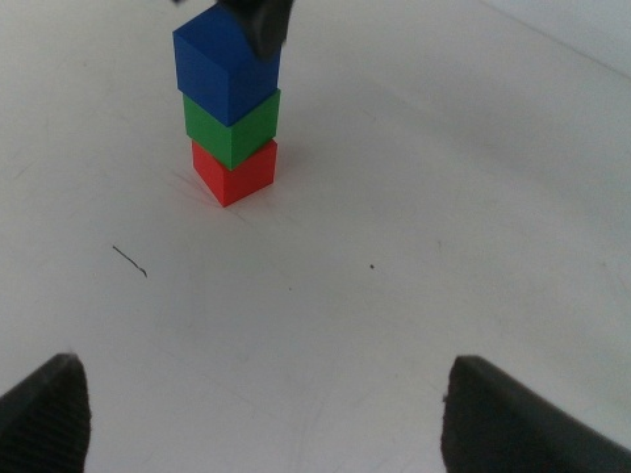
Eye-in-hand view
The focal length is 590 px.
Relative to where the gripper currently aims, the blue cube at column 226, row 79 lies 1.3 cm to the left and 3.8 cm up.
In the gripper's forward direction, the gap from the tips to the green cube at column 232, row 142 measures 31.0 cm.
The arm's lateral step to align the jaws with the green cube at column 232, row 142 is 1.0 cm to the left.
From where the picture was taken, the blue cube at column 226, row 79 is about 36.2 cm away.
